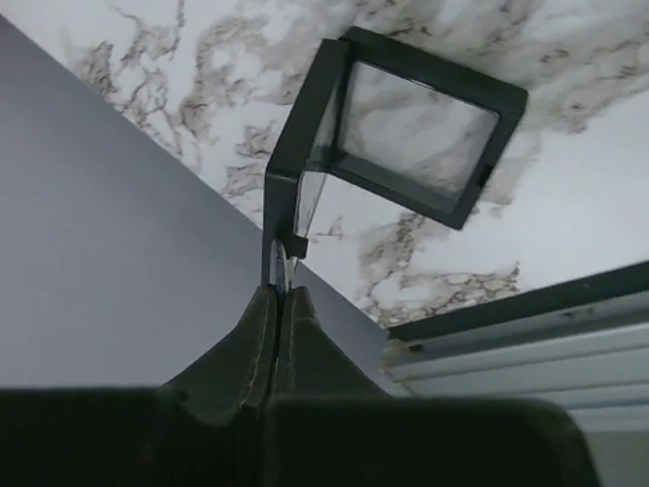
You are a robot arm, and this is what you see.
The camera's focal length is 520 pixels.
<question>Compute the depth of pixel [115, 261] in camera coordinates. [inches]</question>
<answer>The camera sees pixel [115, 261] at a depth of 12in.</answer>
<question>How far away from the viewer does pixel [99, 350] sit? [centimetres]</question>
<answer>Pixel [99, 350] is at a depth of 28cm.</answer>
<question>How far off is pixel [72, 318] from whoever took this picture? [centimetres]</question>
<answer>The estimated depth of pixel [72, 318] from the camera is 28cm.</answer>
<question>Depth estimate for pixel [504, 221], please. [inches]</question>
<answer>From the viewpoint of this photo, pixel [504, 221] is 9in away.</answer>
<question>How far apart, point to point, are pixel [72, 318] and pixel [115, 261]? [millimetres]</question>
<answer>The real-world distance between pixel [72, 318] and pixel [115, 261] is approximately 39mm.</answer>
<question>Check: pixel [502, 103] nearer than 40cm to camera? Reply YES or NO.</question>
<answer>YES.</answer>
